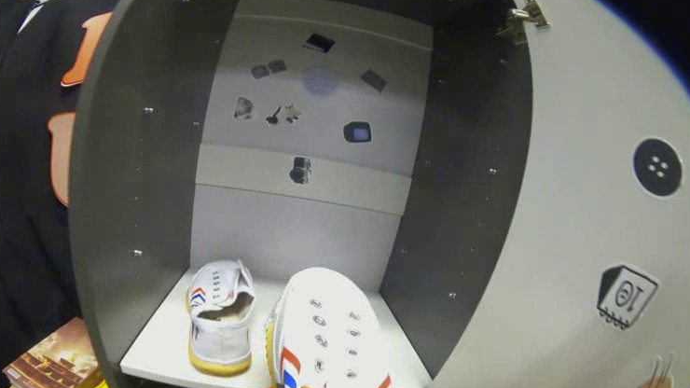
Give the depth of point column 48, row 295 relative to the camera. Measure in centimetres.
45.9 centimetres
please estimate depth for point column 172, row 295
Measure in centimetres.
33.8 centimetres
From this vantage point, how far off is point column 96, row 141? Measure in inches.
7.0 inches
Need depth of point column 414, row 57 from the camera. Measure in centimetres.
47.7 centimetres
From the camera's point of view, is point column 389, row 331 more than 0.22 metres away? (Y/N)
Y
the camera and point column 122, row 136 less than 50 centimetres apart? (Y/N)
Y
